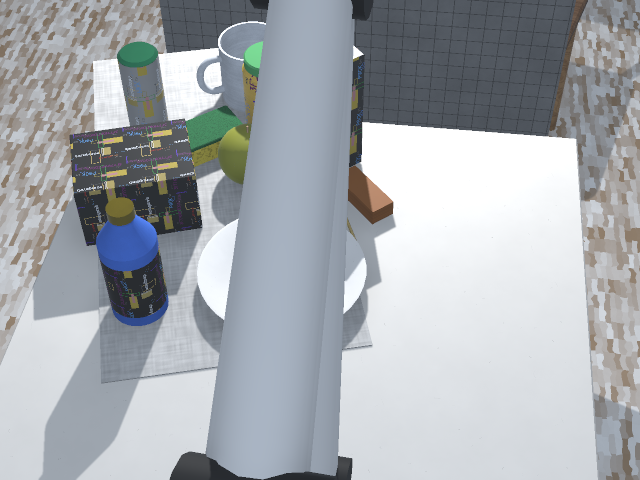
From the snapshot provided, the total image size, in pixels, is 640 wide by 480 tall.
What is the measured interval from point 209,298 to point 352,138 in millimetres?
300

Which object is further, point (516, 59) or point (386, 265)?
point (516, 59)

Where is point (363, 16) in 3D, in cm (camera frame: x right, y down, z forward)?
(2.5, -12.7, 57.5)

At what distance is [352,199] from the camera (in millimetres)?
1301

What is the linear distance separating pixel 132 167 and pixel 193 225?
4.26 inches

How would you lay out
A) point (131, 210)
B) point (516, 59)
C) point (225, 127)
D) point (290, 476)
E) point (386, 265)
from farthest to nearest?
point (516, 59) > point (225, 127) > point (386, 265) > point (131, 210) > point (290, 476)

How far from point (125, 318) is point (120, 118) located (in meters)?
0.374

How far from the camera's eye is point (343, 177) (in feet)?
2.200

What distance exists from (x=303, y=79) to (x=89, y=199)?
2.427 feet

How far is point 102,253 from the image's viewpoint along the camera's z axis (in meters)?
1.097

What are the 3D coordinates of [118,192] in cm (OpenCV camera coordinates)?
(-24.0, -5.7, 120.6)

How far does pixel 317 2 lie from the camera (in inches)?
21.18

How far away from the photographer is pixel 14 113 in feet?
9.537

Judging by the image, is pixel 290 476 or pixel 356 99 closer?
pixel 290 476

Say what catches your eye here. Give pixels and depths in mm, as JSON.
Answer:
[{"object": "bottle", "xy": [132, 265], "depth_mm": 1098}, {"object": "box", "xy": [136, 175], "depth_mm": 1215}]

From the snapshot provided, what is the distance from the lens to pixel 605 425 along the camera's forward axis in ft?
7.151

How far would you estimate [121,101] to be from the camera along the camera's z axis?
57.19 inches

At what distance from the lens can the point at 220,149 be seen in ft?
4.262
